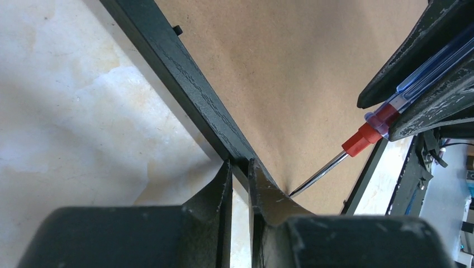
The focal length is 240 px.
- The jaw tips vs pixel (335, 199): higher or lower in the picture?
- higher
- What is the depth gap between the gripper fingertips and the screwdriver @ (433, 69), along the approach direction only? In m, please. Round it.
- around 0.02 m
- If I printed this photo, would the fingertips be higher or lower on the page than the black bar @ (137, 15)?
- lower
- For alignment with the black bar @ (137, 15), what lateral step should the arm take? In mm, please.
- 46 mm left
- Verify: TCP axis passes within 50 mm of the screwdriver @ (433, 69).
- no
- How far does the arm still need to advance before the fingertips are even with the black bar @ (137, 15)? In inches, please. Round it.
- around 1 in
